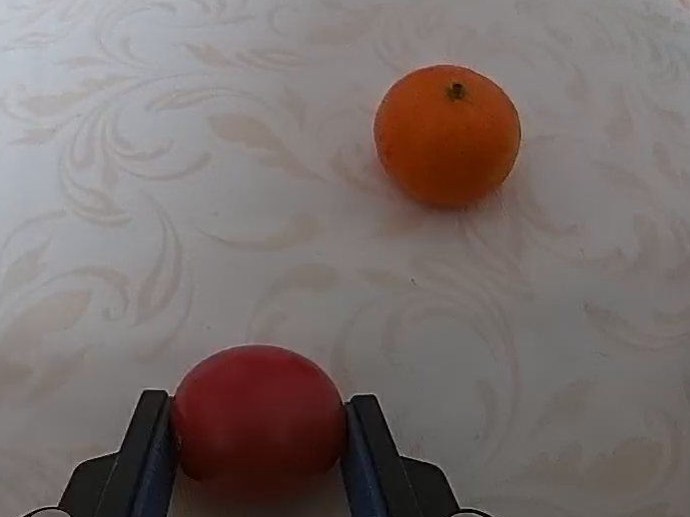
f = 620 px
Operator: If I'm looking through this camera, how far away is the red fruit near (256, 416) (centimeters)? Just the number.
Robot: 9.8
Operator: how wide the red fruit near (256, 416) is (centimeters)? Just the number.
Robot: 3.0
